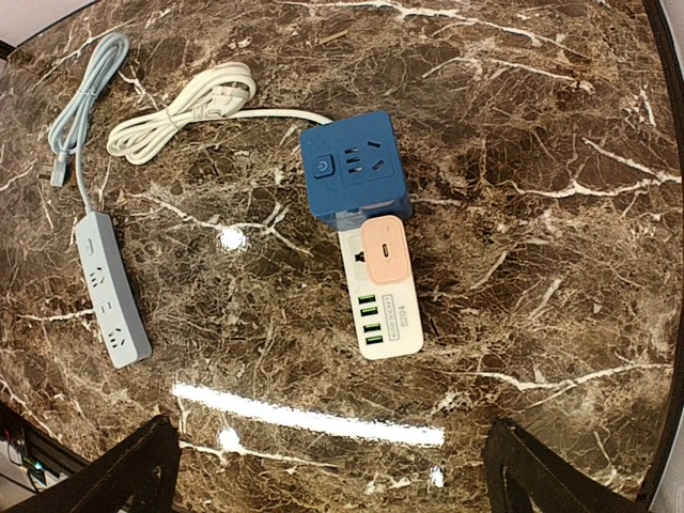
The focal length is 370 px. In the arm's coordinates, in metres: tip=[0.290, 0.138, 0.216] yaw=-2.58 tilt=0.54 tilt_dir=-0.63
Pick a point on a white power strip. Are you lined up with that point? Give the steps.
White power strip: at (386, 312)
Where the gripper would land: (386, 339)
Error right in the picture ≈ 0.000 m
Error up in the picture ≈ 0.020 m
Picture right, in the arm's axes = (cos(yaw), sin(yaw)) = (cos(-2.58), sin(-2.58)) = (-0.846, -0.533)
Picture up, in the arm's axes = (-sin(yaw), cos(yaw)) = (0.533, -0.846)
Move = error right × picture right + error up × picture up = 0.000 × (-0.846, -0.533) + 0.020 × (0.533, -0.846) = (0.011, -0.017) m
Goal = tip + move = (0.290, 0.138) + (0.011, -0.017) = (0.301, 0.121) m
Distance to move = √(0.011² + (-0.017)²) = 0.02025 m
Lined up (within 0.02 m)? 0.02025 ≥ 0.02, so no
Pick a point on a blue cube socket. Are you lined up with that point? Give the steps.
Blue cube socket: at (353, 162)
Where the gripper would land: (386, 339)
Error right in the picture ≈ -0.013 m
Error up in the picture ≈ 0.115 m
Picture right, in the arm's axes = (cos(yaw), sin(yaw)) = (cos(-2.58), sin(-2.58)) = (-0.846, -0.533)
Picture up, in the arm's axes = (-sin(yaw), cos(yaw)) = (0.533, -0.846)
Move = error right × picture right + error up × picture up = -0.013 × (-0.846, -0.533) + 0.115 × (0.533, -0.846) = (0.072, -0.090) m
Goal = tip + move = (0.290, 0.138) + (0.072, -0.090) = (0.362, 0.048) m
Distance to move = √(0.072² + (-0.090)²) = 0.115 m
Lined up (within 0.02 m)? 0.115 ≥ 0.02, so no
